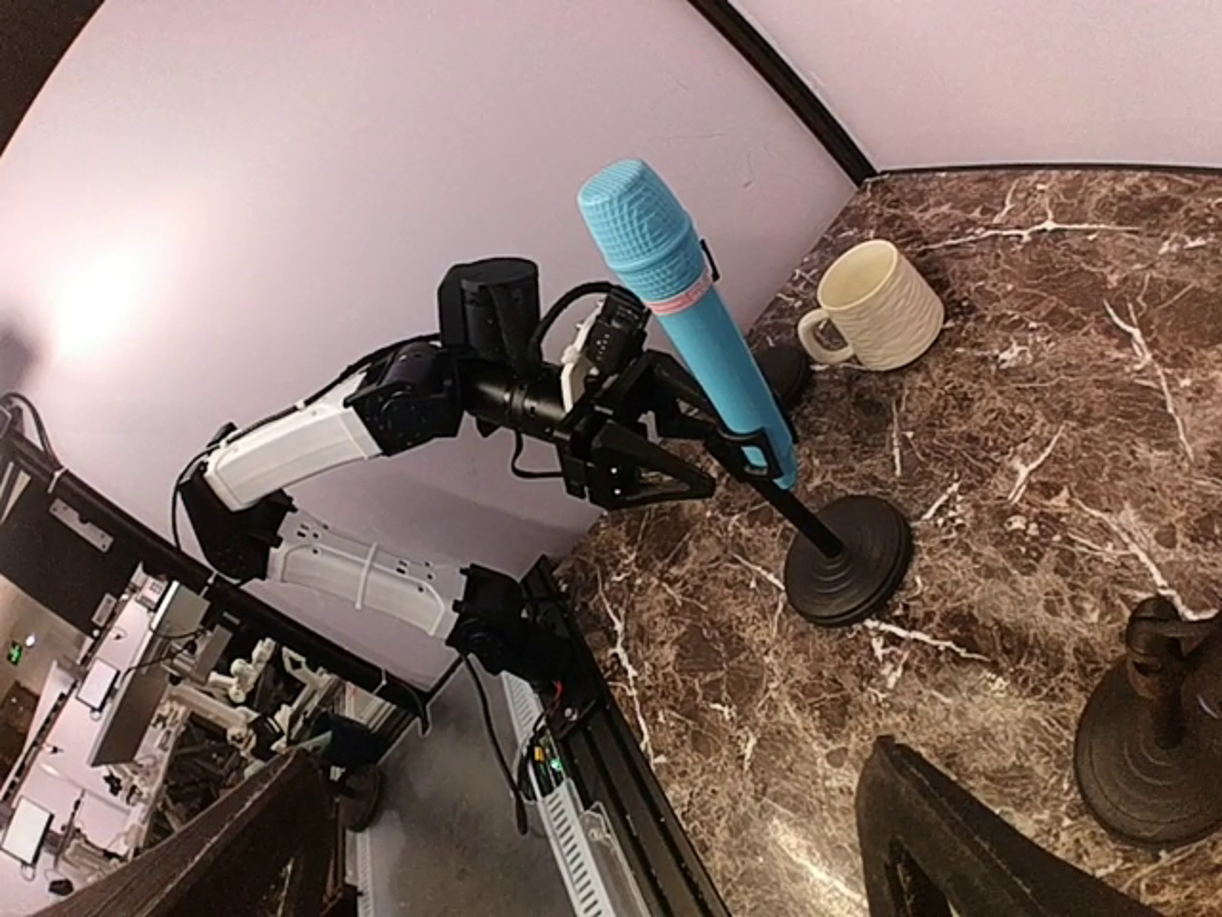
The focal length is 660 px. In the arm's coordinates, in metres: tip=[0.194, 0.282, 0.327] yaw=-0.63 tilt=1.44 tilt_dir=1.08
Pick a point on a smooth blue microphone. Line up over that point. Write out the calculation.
Smooth blue microphone: pixel (642, 230)
Going straight down, the gripper lands at: (1037, 913)
Gap right in the image ~ 0.027 m (as if seen from straight overhead; perspective puts the point's pixel left of the landing spot)
Gap up in the image ~ 0.223 m
Image right, in the arm's axes = (cos(yaw), sin(yaw)) = (cos(-0.63), sin(-0.63)) = (0.808, -0.589)
Image up, in the arm's axes = (-sin(yaw), cos(yaw)) = (0.589, 0.808)
Move = gap right * image right + gap up * image up = 0.027 * (0.808, -0.589) + 0.223 * (0.589, 0.808) = (0.153, 0.164) m
Goal = tip + move = (0.194, 0.282) + (0.153, 0.164) = (0.347, 0.446) m
Distance to move = sqrt(0.153**2 + 0.164**2) = 0.224 m
Already lined up (within 0.02 m)? 0.224 >= 0.02, so no
